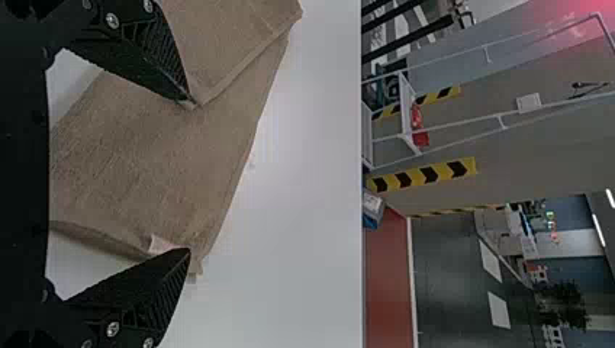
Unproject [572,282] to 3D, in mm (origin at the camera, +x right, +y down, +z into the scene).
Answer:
(7987, 3364, 9588)

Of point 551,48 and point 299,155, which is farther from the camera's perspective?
point 551,48

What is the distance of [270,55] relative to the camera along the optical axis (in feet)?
1.50

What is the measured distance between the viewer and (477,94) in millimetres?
2279

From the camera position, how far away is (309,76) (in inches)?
22.69

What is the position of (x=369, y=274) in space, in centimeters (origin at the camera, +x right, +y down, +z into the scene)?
(42.1, 75.7, 232.8)

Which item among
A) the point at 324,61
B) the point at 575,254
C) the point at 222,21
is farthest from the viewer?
the point at 575,254

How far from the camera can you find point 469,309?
4.43 m

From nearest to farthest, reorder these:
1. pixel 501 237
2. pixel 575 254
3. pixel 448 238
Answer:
pixel 448 238, pixel 501 237, pixel 575 254

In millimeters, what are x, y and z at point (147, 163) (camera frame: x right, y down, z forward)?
(-151, -9, 287)

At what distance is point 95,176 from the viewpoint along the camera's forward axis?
0.822 ft

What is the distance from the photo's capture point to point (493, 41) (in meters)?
2.36

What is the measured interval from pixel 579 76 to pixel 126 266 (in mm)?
2528

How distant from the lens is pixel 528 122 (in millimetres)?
1910

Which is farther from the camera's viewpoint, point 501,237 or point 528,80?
point 501,237

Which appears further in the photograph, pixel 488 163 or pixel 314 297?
pixel 488 163

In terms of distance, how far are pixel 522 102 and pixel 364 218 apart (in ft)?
4.26

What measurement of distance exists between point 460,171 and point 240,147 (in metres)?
2.09

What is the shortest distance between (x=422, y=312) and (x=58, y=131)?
10.984 feet

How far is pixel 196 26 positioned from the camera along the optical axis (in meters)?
0.37

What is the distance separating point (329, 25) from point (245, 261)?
0.55 m

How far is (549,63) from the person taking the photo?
204.7cm

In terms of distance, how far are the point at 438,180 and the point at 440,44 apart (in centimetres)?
123.8
